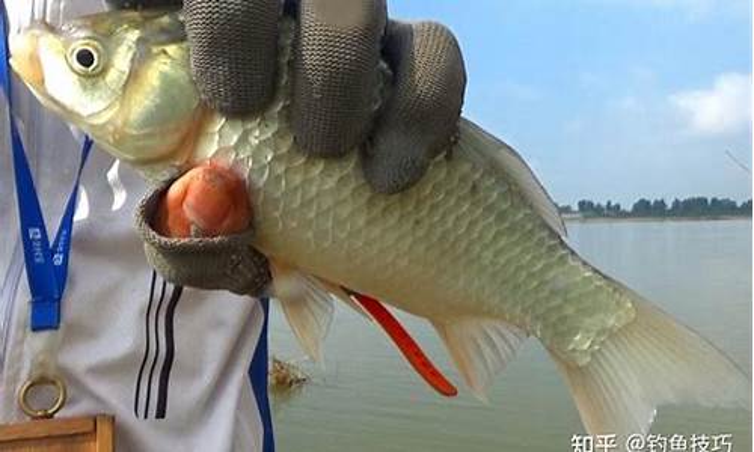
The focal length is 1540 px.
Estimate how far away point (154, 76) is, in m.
0.403
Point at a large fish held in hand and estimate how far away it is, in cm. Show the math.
Pixel: (386, 241)
Edges: (18, 36), (748, 404)
Apparent size = sqrt((748 - 18)^2 + (404 - 36)^2) = 818 px
Physical size ≈ 22.0 cm
Depth = focal length * physical size / apparent size = 1540 * 22.0 / 818 = 41.4 cm
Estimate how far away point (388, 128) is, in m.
0.401
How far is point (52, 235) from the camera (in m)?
0.440
